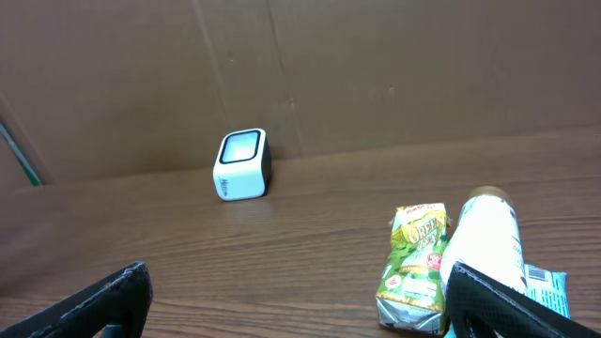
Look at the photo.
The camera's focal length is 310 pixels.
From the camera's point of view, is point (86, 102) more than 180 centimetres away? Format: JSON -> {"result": false}
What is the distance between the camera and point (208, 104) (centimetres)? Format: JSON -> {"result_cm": 66.6}
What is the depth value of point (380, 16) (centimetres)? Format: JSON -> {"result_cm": 51.8}
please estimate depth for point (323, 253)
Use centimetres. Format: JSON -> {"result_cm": 37.6}
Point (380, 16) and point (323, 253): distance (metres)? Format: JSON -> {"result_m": 0.406}
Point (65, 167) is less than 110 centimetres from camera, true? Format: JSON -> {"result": true}
